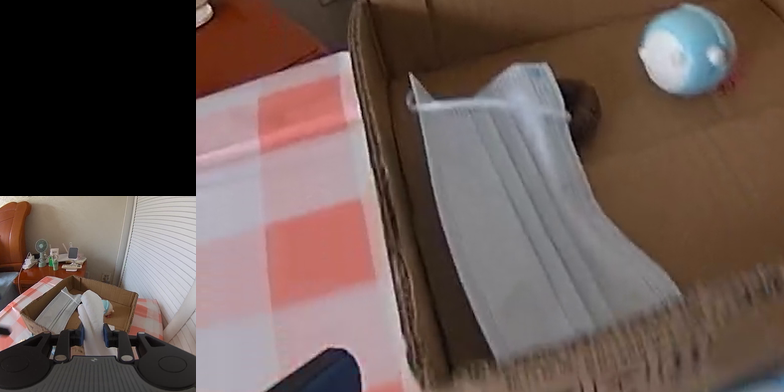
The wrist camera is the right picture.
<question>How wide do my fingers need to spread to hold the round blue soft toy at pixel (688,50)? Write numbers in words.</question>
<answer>two inches</answer>
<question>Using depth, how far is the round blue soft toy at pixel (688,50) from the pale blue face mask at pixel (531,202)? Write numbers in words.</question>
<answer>four inches</answer>
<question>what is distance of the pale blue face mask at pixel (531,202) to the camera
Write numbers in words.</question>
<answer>thirteen inches</answer>
